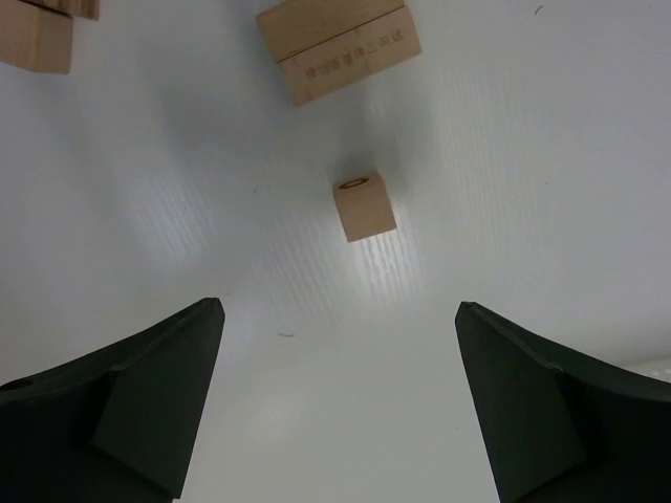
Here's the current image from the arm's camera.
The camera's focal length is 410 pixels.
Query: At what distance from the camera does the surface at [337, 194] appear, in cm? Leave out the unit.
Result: 23.3
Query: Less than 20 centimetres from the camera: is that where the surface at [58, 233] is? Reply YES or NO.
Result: NO
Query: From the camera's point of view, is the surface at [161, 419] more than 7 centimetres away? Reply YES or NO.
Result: YES
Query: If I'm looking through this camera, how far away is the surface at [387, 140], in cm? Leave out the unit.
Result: 24.8
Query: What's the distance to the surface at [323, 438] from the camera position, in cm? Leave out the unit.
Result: 33.3
